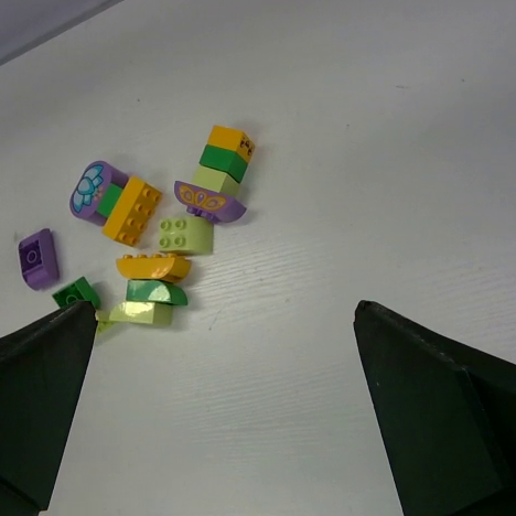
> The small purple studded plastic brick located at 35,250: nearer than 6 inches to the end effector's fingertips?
No.
